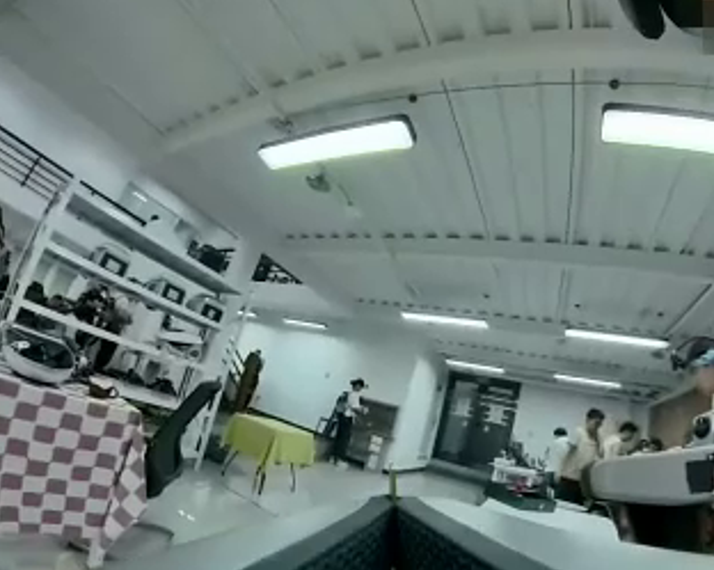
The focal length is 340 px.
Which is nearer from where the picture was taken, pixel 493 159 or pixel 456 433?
pixel 493 159

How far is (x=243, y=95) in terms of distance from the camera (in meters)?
2.522

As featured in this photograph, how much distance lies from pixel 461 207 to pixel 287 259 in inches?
102.29

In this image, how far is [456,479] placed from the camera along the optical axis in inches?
181.45

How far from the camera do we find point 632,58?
119.3cm

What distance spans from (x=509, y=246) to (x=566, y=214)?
0.692m

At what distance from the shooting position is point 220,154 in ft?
11.040

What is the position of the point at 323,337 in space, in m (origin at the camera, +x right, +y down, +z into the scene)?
(-0.560, 0.869, 5.700)

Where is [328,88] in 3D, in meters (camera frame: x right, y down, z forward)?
(-0.194, -1.240, 2.075)

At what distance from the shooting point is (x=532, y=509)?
3.981 feet

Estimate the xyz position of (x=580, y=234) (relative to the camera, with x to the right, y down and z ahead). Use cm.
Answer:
(200.8, -50.9, 278.2)

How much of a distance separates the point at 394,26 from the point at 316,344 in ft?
15.603

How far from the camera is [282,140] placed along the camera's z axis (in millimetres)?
2386

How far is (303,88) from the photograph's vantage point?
86.20 inches

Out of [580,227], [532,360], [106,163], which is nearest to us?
[580,227]

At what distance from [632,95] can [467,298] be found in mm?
3547

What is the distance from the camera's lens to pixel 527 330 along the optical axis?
4527 millimetres

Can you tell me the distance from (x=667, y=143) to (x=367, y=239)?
313.6 cm

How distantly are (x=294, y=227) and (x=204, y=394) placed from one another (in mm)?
3116

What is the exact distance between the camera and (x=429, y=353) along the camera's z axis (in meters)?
5.125

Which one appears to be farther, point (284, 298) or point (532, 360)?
point (284, 298)

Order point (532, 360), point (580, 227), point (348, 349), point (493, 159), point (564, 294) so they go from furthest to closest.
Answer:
1. point (348, 349)
2. point (532, 360)
3. point (564, 294)
4. point (580, 227)
5. point (493, 159)

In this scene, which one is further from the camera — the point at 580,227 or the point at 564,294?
the point at 564,294
